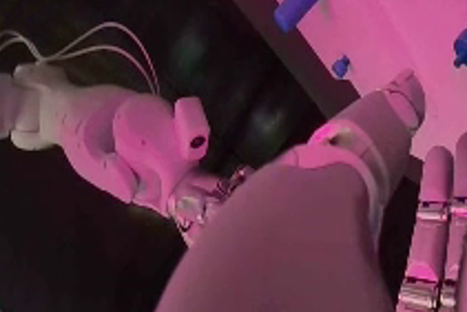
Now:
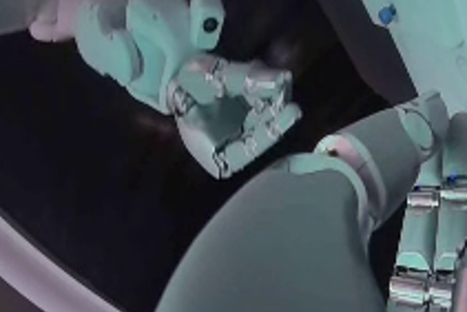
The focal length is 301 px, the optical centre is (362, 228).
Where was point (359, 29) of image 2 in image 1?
[324, 87]
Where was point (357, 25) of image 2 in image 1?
[321, 83]
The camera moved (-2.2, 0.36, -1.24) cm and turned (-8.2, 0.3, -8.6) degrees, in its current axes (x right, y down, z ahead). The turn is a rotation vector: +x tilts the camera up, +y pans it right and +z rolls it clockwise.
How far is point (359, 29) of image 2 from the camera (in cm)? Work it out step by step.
In image 1: (324, 87)
Lens distortion: too large to triangulate
Depth ≈ 42.3 cm
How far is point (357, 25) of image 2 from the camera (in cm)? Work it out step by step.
In image 1: (321, 83)
Lens distortion: too large to triangulate
Depth ≈ 42.0 cm
